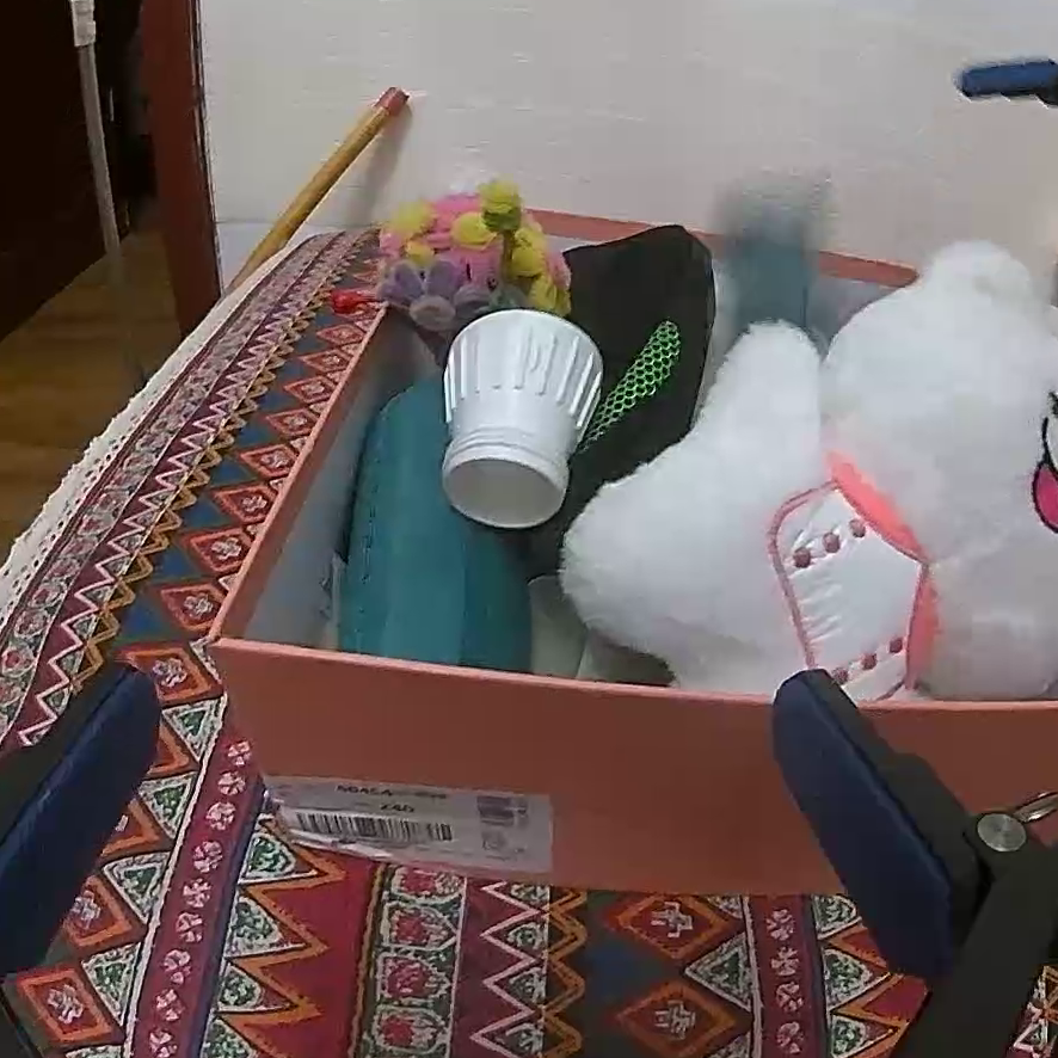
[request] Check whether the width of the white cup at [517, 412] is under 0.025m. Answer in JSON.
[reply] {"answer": false}
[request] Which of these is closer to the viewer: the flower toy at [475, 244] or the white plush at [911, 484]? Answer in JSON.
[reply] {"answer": "white plush"}
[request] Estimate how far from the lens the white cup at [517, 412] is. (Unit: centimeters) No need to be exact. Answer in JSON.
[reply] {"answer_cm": 24}
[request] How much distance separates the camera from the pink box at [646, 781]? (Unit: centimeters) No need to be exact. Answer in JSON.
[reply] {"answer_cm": 17}
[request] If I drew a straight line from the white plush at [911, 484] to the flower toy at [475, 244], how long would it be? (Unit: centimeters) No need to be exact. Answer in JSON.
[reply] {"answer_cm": 17}
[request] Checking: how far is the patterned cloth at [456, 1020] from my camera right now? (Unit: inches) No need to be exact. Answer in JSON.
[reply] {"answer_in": 7}
